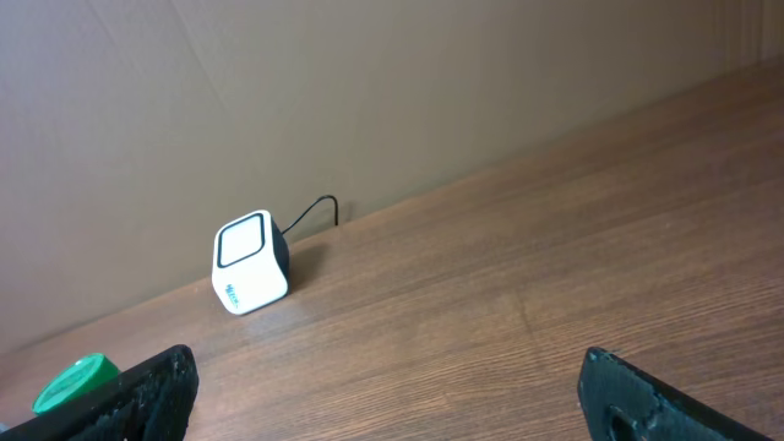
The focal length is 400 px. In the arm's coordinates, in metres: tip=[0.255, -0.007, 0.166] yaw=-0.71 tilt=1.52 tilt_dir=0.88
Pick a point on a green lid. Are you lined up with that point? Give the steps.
Green lid: pixel (93, 369)
Spot straight below the gripper: below the picture
Offset right in the picture ≈ -0.345 m
Offset up in the picture ≈ 0.199 m
Picture right, in the arm's axes = (cos(yaw), sin(yaw)) = (cos(-0.71), sin(-0.71)) = (0.758, -0.652)
Picture up, in the arm's axes = (-sin(yaw), cos(yaw)) = (0.652, 0.758)
Move = offset right × picture right + offset up × picture up = -0.345 × (0.758, -0.652) + 0.199 × (0.652, 0.758) = (-0.132, 0.376) m
New position = tip + move = (0.255, -0.007) + (-0.132, 0.376) = (0.123, 0.369) m
Length of the move = √((-0.132)² + 0.376²) = 0.398 m
Lined up (within 0.02 m)? 0.398 ≥ 0.02, so no
